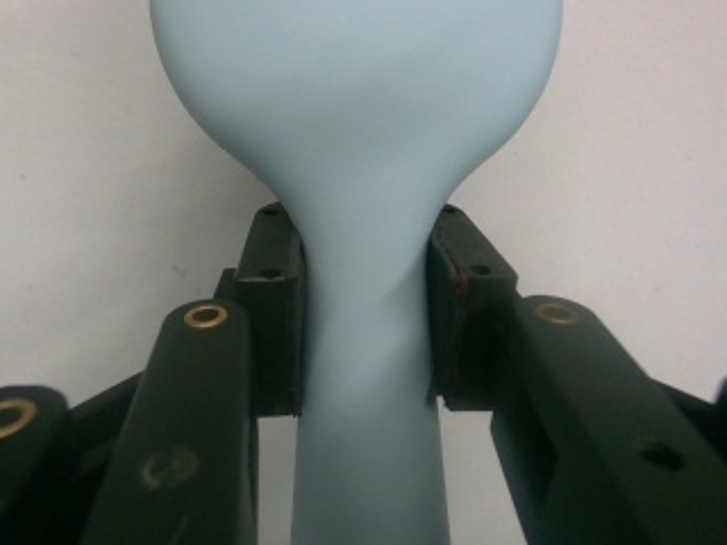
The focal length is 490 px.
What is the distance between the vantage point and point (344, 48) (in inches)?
2.94

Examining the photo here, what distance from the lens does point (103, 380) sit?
12.8 centimetres

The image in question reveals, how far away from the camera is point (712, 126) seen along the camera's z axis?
191mm

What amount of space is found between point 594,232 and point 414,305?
10.2 centimetres

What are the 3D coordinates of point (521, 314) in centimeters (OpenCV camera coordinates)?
(2.5, 0.7, 7.9)

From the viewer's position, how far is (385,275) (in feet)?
0.302

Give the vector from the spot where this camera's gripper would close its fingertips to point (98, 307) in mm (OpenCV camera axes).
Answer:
(-72, 14, 26)

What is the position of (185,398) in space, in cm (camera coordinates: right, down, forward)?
(-2.2, 1.6, 5.9)

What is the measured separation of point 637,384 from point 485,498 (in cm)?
8.6

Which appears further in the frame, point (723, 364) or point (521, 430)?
point (723, 364)

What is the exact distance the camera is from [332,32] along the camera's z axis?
0.243 feet

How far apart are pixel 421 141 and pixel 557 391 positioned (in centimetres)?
4.5

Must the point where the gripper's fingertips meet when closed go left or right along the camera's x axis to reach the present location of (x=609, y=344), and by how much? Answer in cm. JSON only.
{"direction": "right", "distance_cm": 3.8}

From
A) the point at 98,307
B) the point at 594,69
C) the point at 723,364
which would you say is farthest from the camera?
the point at 594,69

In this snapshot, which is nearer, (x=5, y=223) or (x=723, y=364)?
(x=5, y=223)

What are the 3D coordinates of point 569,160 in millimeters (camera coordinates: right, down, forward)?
(71, -39, 175)

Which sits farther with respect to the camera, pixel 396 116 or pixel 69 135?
pixel 69 135

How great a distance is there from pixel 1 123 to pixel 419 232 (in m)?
0.138

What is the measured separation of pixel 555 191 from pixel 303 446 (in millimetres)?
124

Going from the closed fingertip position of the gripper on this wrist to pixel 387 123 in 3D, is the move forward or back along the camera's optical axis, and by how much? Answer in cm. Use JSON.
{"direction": "back", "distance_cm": 2.6}

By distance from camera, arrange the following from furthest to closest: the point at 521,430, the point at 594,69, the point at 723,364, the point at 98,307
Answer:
the point at 594,69, the point at 723,364, the point at 98,307, the point at 521,430

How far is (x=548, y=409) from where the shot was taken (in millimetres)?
65

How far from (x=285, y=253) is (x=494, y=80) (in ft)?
0.147

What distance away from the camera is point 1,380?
12.4 cm

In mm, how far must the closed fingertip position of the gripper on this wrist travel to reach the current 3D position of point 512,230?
75

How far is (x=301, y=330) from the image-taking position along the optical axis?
89mm

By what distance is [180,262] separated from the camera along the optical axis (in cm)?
14.2
